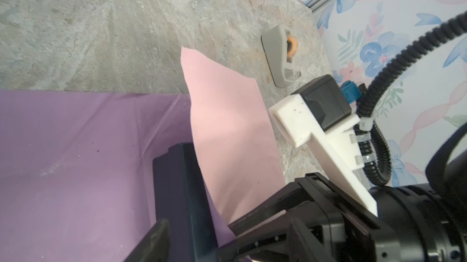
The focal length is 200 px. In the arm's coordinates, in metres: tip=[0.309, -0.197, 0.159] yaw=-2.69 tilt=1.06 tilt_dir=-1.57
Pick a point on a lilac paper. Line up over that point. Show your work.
Lilac paper: at (49, 156)
Where the gripper would land: (134, 221)
Error right in the image ≈ -0.080 m
Error up in the image ≈ 0.049 m
Image right, in the arm's axes = (cos(yaw), sin(yaw)) = (cos(-2.69), sin(-2.69)) = (-0.900, -0.436)
Image up, in the arm's axes = (-sin(yaw), cos(yaw)) = (0.436, -0.900)
Move = error right × image right + error up × image up = -0.080 × (-0.900, -0.436) + 0.049 × (0.436, -0.900) = (0.093, -0.009) m
New position = tip + move = (0.309, -0.197) + (0.093, -0.009) = (0.402, -0.206) m
Length of the move = √(0.093² + (-0.009)²) = 0.093 m
Lined up before the move (within 0.02 m)? 0.093 ≥ 0.02, so no
